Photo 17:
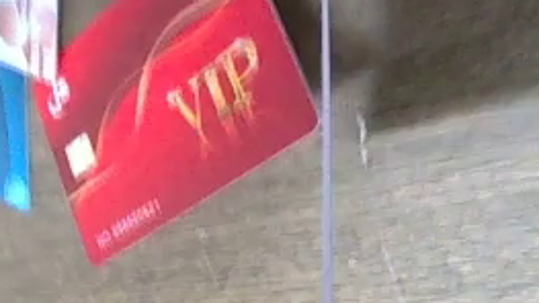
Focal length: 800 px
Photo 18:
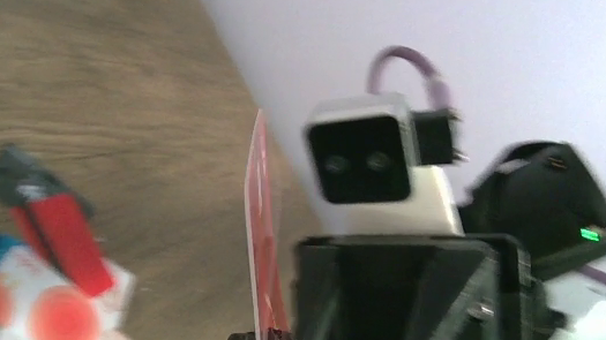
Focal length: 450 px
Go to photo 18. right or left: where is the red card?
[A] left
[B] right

[A] left

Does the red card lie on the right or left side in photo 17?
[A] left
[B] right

[A] left

